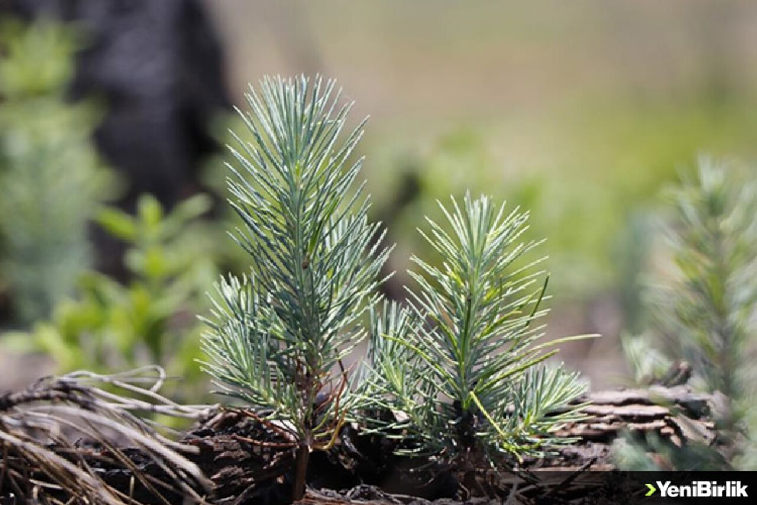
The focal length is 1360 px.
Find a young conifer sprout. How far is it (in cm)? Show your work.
Location: (297, 265)
Endpoints: (294, 496), (303, 77)
Size in the image = √((303 - 294)² + (496 - 77)²) = 419 px
Actual size ≈ 15.5 cm
Distance from the camera = focal length · actual size / size in the image = 1360 · 15.5 / 419 = 50.3 cm
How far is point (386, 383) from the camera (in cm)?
50.7
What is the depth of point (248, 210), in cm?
51.6
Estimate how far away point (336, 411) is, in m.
0.501
